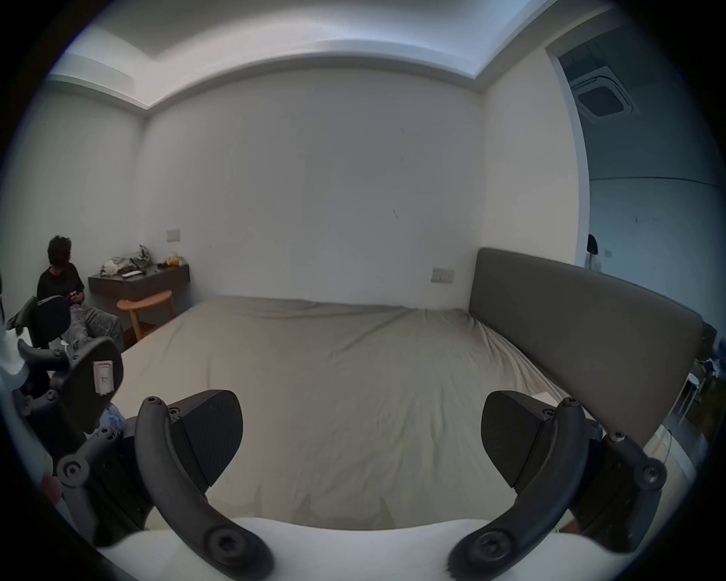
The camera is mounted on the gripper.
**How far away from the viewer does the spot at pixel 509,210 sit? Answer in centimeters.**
It's 109.5 centimeters away.

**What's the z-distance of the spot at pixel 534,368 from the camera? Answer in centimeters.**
Roughly 74.5 centimeters from the viewpoint.

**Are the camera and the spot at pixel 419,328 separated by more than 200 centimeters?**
no

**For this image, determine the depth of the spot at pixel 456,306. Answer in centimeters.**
Estimated at 155.0 centimeters.

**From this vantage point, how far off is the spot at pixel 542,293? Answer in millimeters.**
Somewhere near 787 millimeters.

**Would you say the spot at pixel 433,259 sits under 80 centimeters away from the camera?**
no

